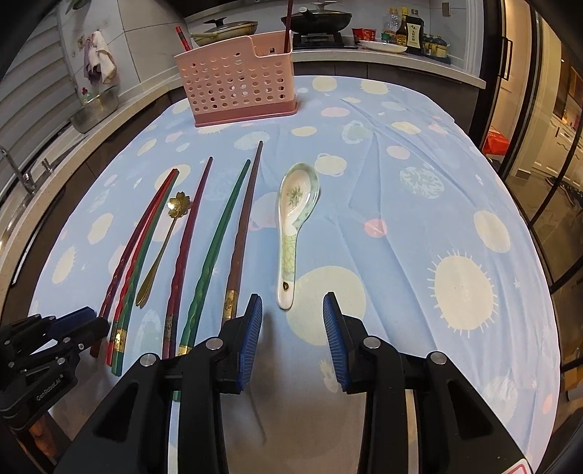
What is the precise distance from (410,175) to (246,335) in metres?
0.216

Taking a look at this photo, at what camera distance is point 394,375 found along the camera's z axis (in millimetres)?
59

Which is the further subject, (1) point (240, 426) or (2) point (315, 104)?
(2) point (315, 104)

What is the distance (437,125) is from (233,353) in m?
0.412

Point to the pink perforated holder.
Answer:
(240, 80)

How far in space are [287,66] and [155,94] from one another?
0.710 metres

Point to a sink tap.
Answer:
(16,171)

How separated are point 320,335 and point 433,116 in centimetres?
41.9

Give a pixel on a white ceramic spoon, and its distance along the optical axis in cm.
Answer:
[291,218], 17.9 cm

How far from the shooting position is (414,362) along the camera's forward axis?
69mm

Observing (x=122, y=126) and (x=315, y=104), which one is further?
(x=122, y=126)

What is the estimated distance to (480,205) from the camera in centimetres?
17.5

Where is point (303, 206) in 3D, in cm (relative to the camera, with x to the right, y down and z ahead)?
(0.9, -3.1, 18.4)

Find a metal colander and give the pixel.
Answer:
(93, 109)

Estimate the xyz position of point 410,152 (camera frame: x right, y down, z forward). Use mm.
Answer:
(142, -111, 231)

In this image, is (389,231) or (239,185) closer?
(389,231)

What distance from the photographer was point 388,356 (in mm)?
69

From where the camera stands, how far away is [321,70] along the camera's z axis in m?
0.631

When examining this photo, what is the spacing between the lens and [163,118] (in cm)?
43.1

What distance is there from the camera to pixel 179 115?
1.352 feet

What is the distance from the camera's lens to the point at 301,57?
23.20 inches

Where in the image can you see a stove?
[320, 41]
